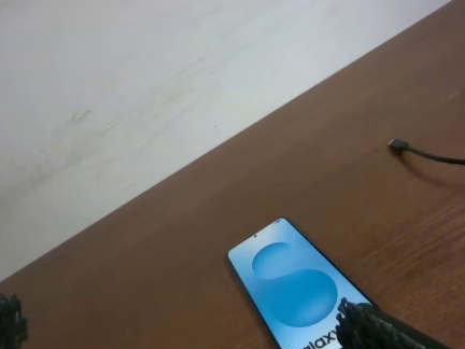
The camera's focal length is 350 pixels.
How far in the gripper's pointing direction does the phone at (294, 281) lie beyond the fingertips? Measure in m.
0.167 metres
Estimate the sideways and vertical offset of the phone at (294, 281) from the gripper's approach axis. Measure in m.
Right: 0.091 metres, down: 0.127 metres
